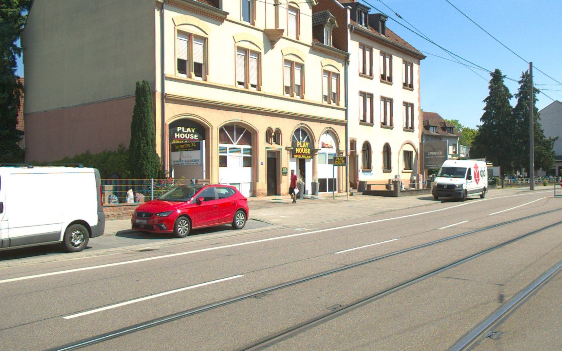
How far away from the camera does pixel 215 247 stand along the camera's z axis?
13.6 metres

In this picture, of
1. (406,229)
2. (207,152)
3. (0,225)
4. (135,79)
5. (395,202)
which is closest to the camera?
(0,225)

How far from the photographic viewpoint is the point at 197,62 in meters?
26.3

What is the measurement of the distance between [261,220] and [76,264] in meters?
9.73

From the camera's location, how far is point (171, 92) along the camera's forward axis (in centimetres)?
2474

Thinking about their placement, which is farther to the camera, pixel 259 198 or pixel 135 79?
pixel 259 198

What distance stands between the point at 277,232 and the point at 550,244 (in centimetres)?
823

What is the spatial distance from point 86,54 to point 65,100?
2.93 metres

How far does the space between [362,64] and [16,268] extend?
31468 mm

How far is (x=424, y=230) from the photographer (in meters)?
15.8

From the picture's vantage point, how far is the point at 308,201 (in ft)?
99.8

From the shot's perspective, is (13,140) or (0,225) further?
(13,140)

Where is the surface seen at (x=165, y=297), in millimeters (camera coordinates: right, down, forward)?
(-1554, 1569, 7187)

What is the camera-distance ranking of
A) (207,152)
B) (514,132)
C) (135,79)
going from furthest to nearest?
(514,132) > (207,152) > (135,79)

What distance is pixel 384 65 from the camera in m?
41.2

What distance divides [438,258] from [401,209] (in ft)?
53.4

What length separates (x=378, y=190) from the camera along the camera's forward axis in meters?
39.9

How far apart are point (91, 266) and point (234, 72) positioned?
18337mm

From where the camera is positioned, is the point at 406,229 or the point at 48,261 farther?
the point at 406,229

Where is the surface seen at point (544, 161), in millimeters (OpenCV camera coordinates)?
(38398, -1917, 75919)

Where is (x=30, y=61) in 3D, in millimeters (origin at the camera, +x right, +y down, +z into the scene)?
(-14568, -6350, 31334)

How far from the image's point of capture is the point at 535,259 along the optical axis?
1024 cm

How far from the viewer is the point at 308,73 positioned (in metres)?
33.2
